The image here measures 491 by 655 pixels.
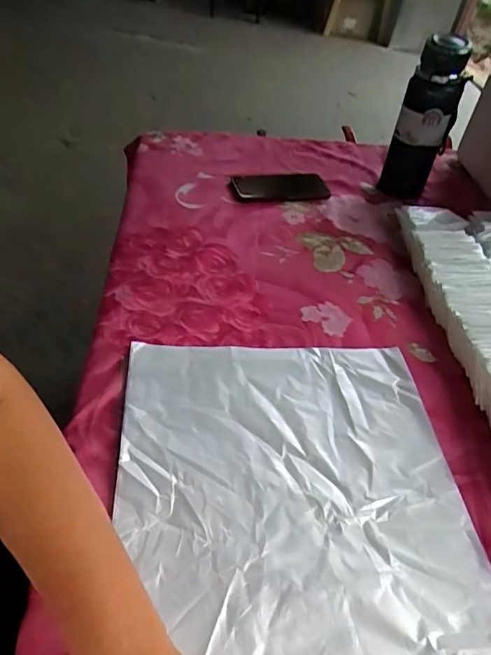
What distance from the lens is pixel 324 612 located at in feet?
1.172

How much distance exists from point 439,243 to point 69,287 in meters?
1.485

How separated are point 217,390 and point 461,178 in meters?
0.686

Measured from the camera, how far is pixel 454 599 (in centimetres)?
37.2

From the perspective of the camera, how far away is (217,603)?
35.3 cm

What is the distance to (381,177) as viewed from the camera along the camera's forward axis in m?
0.799

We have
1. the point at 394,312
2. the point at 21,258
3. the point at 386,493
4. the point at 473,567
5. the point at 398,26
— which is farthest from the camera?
the point at 398,26

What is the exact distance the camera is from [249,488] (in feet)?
1.376

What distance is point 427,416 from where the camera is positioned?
488 mm

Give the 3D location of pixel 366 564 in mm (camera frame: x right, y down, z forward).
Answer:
(98, 192, 385)

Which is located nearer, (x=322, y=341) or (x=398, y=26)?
(x=322, y=341)

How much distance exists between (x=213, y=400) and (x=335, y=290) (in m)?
0.245

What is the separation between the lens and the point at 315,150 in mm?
872

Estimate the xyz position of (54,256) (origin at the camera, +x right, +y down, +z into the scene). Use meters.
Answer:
(-0.707, -0.263, 1.755)

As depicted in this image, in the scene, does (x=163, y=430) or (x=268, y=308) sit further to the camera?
(x=268, y=308)

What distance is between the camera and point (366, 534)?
1.318 feet

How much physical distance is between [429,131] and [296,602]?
66.3 cm

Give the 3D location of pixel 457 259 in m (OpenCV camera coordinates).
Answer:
(0.281, -0.089, 0.628)

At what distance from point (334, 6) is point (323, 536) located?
99.79 inches

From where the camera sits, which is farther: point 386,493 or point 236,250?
point 236,250

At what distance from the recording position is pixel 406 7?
84.99 inches

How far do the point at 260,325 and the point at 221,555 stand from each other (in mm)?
271

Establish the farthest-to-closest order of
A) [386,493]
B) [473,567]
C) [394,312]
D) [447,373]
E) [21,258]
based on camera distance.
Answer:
1. [21,258]
2. [394,312]
3. [447,373]
4. [386,493]
5. [473,567]
